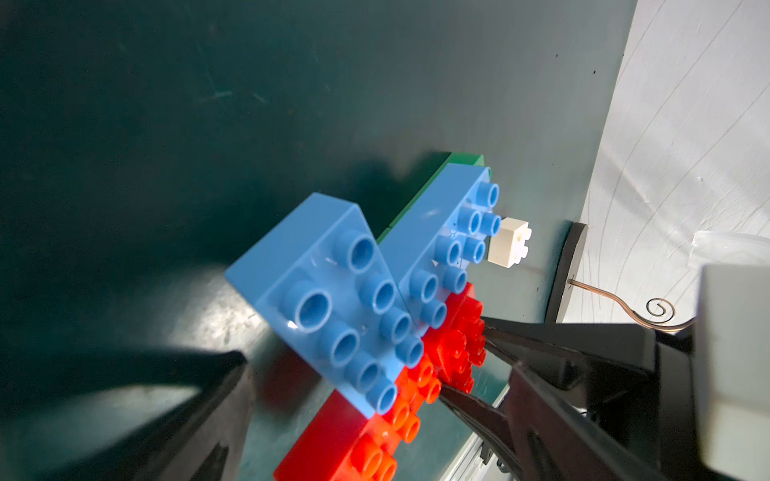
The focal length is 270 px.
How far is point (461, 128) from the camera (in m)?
0.16
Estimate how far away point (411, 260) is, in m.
0.10
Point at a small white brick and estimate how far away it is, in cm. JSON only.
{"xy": [509, 249], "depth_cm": 22.1}
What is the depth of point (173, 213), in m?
0.07
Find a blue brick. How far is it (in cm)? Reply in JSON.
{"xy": [314, 277], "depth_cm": 6.7}
